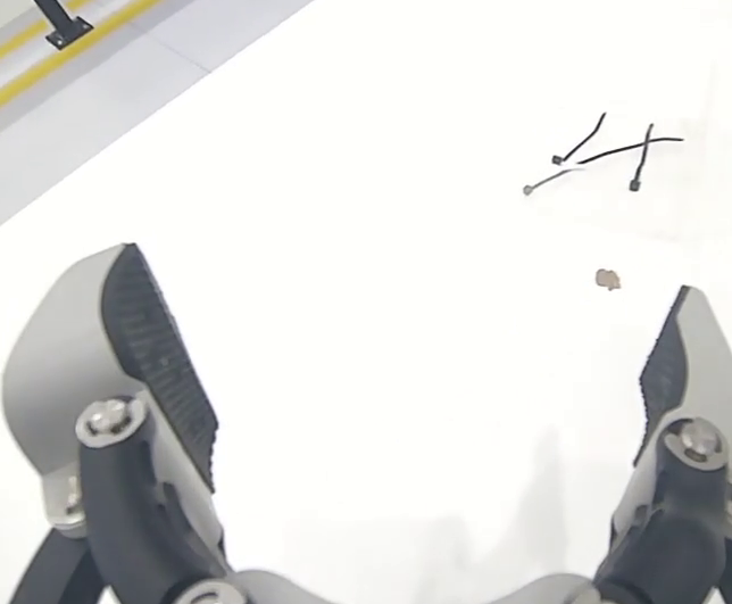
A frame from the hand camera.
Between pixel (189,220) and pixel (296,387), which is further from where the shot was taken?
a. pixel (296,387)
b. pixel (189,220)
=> b
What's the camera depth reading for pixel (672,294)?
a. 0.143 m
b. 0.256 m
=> b
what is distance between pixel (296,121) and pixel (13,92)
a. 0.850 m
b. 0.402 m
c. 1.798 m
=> c
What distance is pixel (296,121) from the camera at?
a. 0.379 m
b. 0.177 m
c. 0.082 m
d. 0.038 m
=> a
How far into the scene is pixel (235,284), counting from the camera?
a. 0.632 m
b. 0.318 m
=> b
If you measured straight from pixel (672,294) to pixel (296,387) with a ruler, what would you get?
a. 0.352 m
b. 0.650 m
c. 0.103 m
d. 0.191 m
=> d
